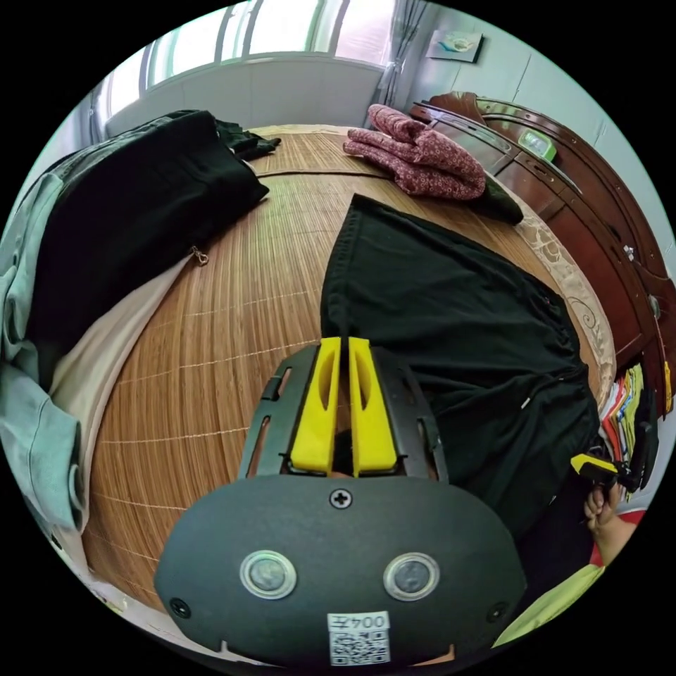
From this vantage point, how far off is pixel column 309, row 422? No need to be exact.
7 centimeters.

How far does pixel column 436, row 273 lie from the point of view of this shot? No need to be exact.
25 centimeters.

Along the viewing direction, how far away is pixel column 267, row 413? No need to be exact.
8 centimeters.

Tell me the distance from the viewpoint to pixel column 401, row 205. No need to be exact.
33 centimeters.

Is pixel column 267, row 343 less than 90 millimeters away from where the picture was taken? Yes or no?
No.

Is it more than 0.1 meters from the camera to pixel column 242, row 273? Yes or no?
Yes.

